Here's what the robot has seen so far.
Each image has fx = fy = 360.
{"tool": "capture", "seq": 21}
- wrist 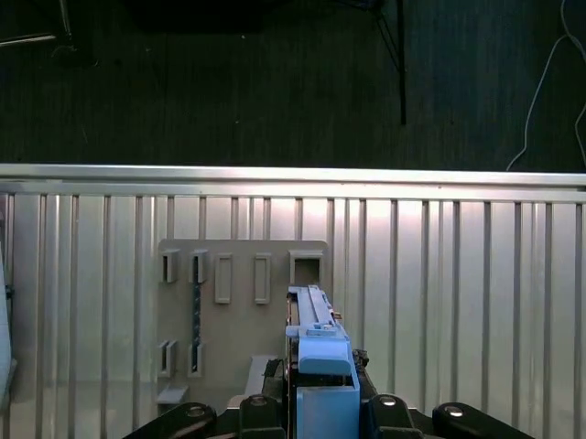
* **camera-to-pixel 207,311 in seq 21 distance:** 44 centimeters.
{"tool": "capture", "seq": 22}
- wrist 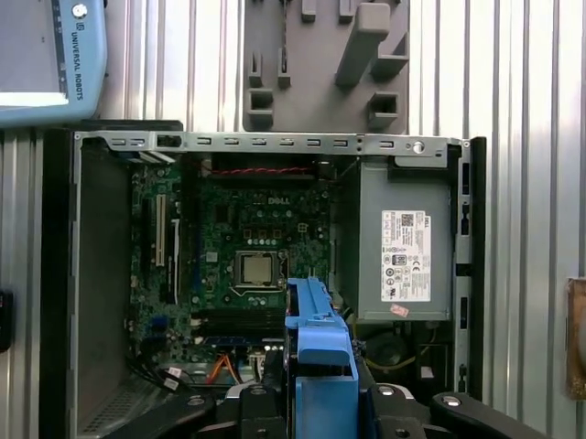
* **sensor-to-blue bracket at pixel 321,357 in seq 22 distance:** 12 centimeters.
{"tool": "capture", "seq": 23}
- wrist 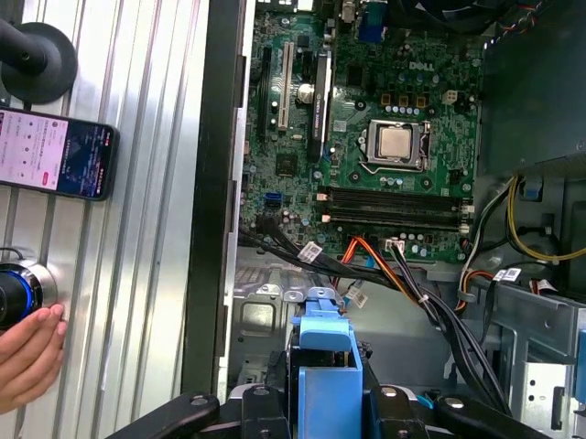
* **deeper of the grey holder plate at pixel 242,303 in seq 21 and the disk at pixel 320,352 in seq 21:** The grey holder plate.
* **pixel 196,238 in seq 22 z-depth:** 43 centimeters.
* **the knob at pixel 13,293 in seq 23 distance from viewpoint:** 34 centimeters.
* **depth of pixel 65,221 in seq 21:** 44 centimeters.
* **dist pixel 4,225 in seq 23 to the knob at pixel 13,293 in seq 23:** 8 centimeters.
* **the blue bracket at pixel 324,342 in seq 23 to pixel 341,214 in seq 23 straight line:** 24 centimeters.
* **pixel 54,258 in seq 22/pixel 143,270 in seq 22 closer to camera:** Pixel 54,258 in seq 22.
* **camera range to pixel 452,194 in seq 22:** 31 centimeters.
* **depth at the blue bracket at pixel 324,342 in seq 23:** 14 centimeters.
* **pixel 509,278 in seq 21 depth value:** 46 centimeters.
